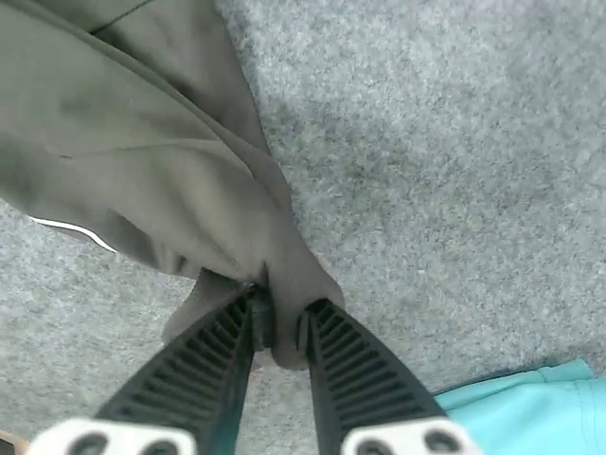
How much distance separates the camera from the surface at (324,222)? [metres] 0.233m
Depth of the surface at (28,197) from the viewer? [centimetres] 19.9cm
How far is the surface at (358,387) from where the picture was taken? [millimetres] 91mm
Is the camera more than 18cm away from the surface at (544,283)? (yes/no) yes
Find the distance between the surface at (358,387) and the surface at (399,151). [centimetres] 15.9cm
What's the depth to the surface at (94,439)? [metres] 0.071m
